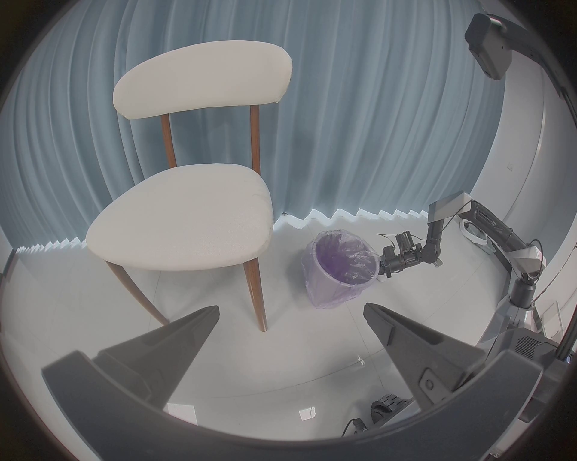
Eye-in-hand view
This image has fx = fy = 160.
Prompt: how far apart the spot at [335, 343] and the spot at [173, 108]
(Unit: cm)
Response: Around 96.0 cm

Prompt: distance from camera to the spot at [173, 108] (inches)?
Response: Around 12.4 in

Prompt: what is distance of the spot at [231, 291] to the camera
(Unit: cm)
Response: Around 65.1 cm

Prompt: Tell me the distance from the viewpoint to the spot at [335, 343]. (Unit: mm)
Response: Around 497 mm

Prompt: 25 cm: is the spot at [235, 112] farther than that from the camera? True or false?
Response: True

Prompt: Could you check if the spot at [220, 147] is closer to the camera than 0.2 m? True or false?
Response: False

